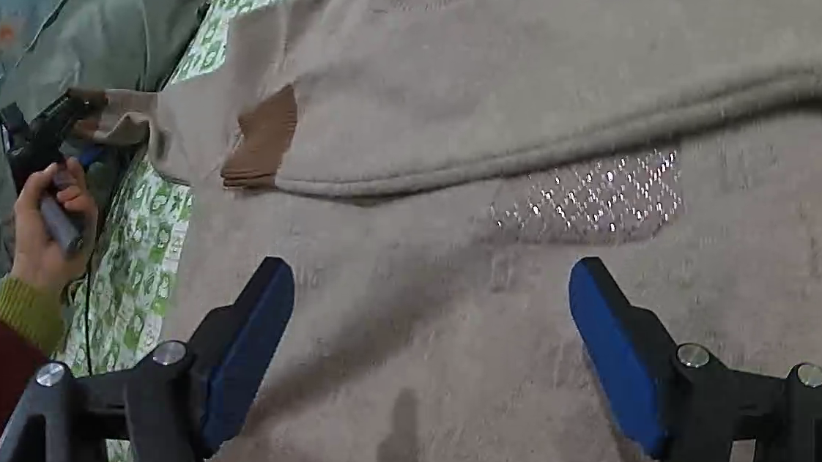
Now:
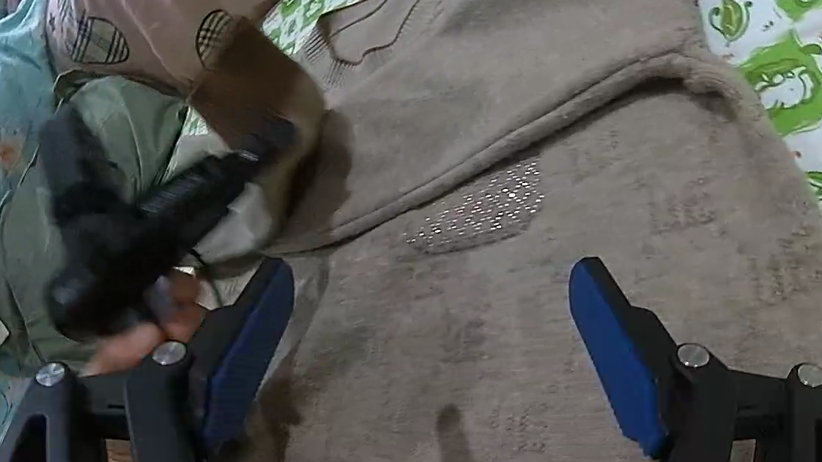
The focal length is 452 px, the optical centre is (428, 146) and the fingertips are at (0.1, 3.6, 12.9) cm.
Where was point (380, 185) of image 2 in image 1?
[453, 138]
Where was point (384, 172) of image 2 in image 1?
[459, 123]
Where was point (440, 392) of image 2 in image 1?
[522, 417]
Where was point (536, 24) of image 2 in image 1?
out of view
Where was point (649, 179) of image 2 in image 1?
[805, 211]
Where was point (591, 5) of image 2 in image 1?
out of view
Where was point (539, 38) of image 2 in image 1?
[679, 12]
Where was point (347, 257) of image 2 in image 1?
[401, 220]
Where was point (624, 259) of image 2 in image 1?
[768, 299]
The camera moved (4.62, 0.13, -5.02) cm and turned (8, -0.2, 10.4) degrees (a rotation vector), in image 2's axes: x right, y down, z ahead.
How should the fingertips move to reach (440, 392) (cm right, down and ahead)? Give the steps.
Same point in image 1: (522, 417)
Lens distortion: too large to triangulate
Depth by eye ≈ 17.1 cm
Right of the camera ≈ 0.5 cm
Down from the camera ≈ 10.4 cm
From the fingertips = (right, down, depth) - fingertips = (0.5, 10.4, 17.1) - (0.1, 3.6, 12.9) = (0.4, 6.8, 4.2) cm
Would the fingertips close on that exact spot? no
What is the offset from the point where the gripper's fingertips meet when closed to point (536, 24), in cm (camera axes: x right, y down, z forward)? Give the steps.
Same point in image 1: out of view, so can't triangulate
Depth by eye ≈ 24.6 cm
Right of the camera ≈ 6.1 cm
Down from the camera ≈ -7.0 cm
From the fingertips = (right, down, depth) - fingertips = (6.1, -7.0, 24.6) - (0.1, 3.6, 12.9) = (6.0, -10.6, 11.7) cm
Would the fingertips close on that exact spot? no
